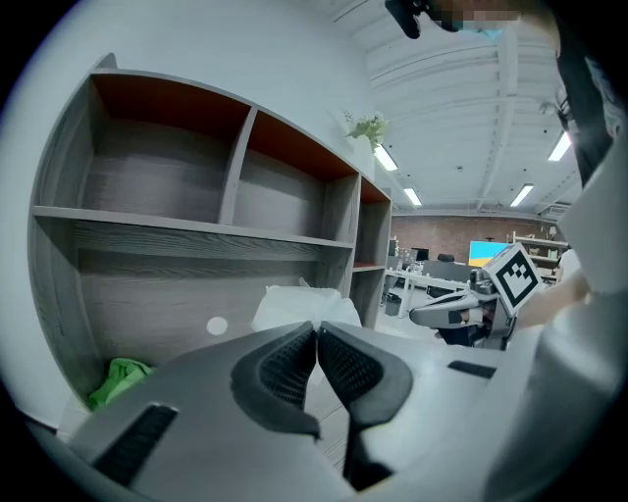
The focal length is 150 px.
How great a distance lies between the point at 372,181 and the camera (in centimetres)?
42.2

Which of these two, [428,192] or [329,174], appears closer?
[329,174]

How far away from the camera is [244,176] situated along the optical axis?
0.302 metres

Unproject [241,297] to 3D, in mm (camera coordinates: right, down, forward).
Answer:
(-174, 110, 326)

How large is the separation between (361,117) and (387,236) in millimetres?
513

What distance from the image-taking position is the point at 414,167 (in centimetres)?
246.7

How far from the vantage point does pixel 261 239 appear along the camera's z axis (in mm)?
329

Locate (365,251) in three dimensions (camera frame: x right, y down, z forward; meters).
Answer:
(0.222, -0.001, 0.625)

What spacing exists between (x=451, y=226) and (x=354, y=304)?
17.171 ft

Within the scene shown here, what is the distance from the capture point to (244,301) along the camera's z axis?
1.089 ft

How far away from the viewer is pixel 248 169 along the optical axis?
0.304 metres

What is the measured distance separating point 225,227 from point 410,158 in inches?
130.63

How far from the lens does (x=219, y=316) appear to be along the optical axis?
29.1cm

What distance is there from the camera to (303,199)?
421mm

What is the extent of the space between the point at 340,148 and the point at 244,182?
1.336 feet

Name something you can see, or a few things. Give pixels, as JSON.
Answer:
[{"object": "white pack", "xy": [294, 301]}]

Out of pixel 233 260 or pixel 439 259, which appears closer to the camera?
pixel 233 260

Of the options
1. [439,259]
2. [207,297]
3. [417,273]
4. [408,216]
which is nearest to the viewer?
[207,297]
